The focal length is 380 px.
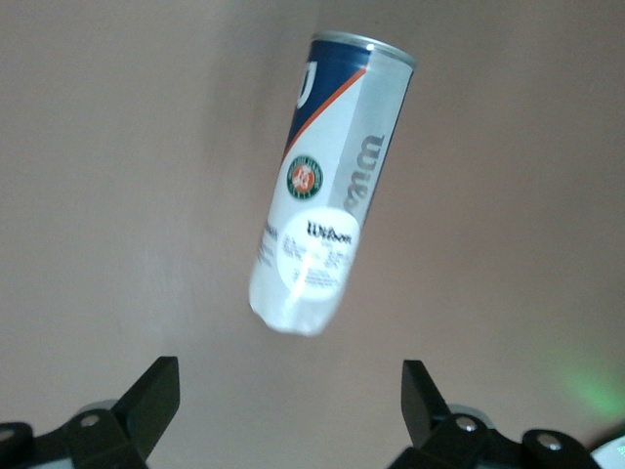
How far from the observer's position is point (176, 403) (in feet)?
0.490

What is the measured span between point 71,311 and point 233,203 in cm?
17.0

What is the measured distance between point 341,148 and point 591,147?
10.76 inches

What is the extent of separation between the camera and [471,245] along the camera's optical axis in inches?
14.71

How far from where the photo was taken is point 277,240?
0.276 meters

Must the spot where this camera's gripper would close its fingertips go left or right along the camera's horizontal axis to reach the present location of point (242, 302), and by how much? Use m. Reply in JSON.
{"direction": "left", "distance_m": 0.057}

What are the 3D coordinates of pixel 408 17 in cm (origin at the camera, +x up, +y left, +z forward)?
(17.4, -7.3, 29.5)

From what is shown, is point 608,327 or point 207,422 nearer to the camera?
point 207,422

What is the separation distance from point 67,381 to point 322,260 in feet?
0.890

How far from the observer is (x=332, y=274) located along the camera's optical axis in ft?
0.925

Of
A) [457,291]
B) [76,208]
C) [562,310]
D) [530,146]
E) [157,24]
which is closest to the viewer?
[157,24]

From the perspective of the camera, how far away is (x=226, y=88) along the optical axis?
0.950ft

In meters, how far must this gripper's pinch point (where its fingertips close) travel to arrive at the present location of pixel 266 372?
0.232

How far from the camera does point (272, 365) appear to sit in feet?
1.247

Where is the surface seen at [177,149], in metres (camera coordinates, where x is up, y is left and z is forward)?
(0.070, 0.109, 0.298)

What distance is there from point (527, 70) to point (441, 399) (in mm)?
318

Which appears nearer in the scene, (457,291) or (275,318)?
(275,318)

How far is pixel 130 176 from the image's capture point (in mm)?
298

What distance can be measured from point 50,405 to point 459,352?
1.357 feet

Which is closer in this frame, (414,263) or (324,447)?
(414,263)

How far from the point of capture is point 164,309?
340 mm

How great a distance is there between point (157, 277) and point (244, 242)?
8.1 centimetres

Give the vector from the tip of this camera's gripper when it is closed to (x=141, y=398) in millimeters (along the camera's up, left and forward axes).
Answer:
(12, 44, -47)

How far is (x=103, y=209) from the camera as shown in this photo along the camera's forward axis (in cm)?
30.3

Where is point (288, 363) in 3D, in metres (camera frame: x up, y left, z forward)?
(-0.127, 0.027, 0.383)

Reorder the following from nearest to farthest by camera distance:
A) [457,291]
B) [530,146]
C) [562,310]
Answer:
[530,146] < [457,291] < [562,310]

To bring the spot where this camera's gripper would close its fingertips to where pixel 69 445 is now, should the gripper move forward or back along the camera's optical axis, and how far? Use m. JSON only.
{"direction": "back", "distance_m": 0.069}
